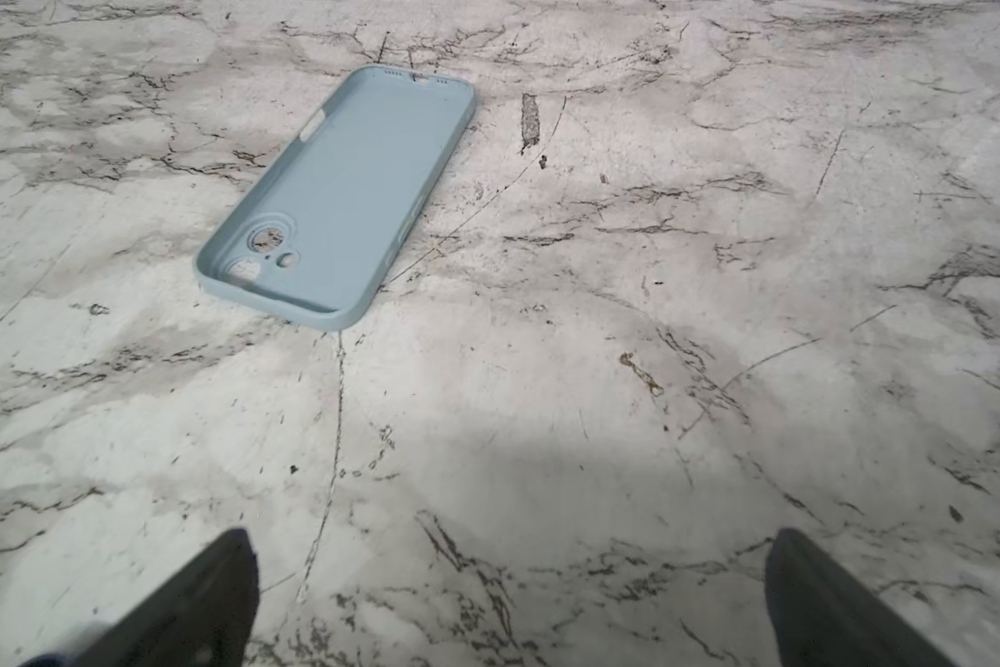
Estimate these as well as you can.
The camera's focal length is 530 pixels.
Is the target, the pale blue silicone phone case at x=344, y=192, left or right of where the fingers are?

Left.

From the camera, how far is the pale blue silicone phone case at x=344, y=192 (centimetres)?

It's 25 centimetres away.

